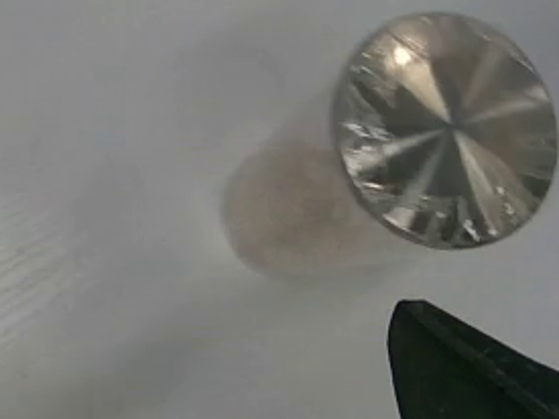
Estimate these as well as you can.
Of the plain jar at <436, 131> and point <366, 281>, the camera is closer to the plain jar at <436, 131>.
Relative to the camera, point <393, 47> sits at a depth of 23 centimetres.
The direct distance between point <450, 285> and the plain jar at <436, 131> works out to 18 centimetres.
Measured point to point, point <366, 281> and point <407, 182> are 16 centimetres apart.
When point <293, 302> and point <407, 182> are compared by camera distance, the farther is point <293, 302>.
